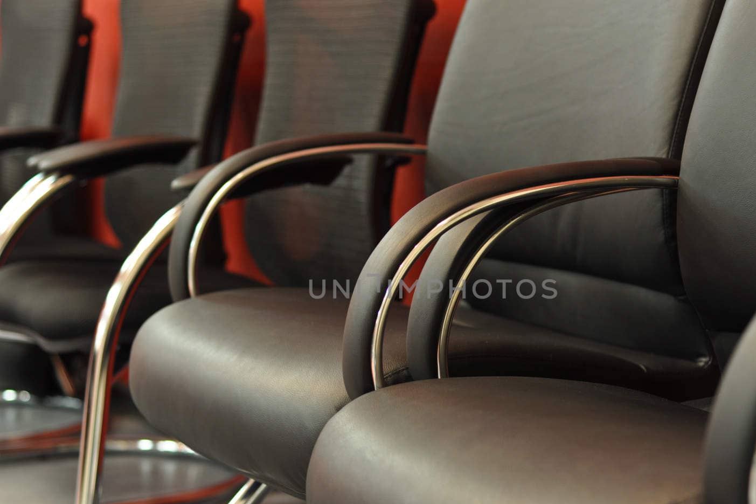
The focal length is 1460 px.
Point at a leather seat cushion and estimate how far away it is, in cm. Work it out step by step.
Position in the image: (302, 369)
Opposite edges: (133, 382), (689, 365)
Size in the image = sqrt((689 - 133)^2 + (382 - 365)^2) = 556 px
True size: about 53.0 cm
Distance = focal length * true size / size in the image = 1460 * 53.0 / 556 = 139.2 cm
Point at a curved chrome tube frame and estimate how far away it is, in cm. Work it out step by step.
Position in the image: (490, 205)
Opposite edges: (376, 318), (673, 176)
Size in the image = sqrt((673 - 376)^2 + (318 - 176)^2) = 329 px
True size: about 29.6 cm
Distance = focal length * true size / size in the image = 1460 * 29.6 / 329 = 131.4 cm
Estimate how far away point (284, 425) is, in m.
1.277
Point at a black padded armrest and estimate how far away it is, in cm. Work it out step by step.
Position in the image: (446, 209)
Opposite edges: (347, 313), (676, 160)
Size in the image = sqrt((676 - 347)^2 + (313 - 160)^2) = 363 px
True size: about 31.7 cm
Distance = focal length * true size / size in the image = 1460 * 31.7 / 363 = 127.5 cm
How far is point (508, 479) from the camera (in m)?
1.027
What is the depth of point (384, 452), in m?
1.105
